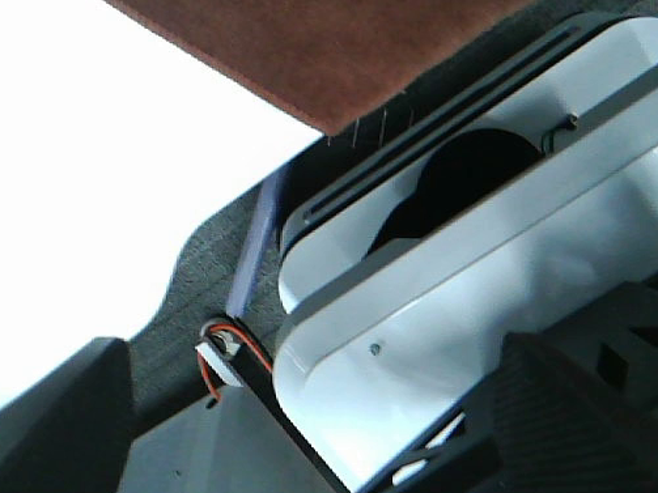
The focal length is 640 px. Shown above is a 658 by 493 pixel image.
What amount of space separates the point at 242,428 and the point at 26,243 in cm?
85.4

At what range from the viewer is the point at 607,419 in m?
0.090

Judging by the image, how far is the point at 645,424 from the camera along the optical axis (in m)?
0.089

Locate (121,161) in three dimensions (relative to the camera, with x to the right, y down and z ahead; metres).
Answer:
(-0.088, -0.036, 0.271)

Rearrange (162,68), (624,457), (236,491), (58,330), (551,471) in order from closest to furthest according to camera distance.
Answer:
(624,457), (551,471), (162,68), (58,330), (236,491)

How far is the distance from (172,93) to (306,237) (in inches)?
18.31

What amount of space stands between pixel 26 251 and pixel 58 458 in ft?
0.725

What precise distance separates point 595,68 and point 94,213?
24.06 inches

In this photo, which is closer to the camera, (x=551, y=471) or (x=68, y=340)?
(x=551, y=471)

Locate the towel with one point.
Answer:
(329, 5)

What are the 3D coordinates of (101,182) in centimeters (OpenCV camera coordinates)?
(-9.8, -2.8, 27.4)

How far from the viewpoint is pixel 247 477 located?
1008 mm

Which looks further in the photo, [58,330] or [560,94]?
[560,94]

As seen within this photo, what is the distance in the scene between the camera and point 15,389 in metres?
0.311

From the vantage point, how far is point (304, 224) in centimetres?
76.0

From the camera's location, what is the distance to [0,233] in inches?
11.12

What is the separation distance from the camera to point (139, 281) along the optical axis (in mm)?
292

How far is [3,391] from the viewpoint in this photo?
0.312 metres
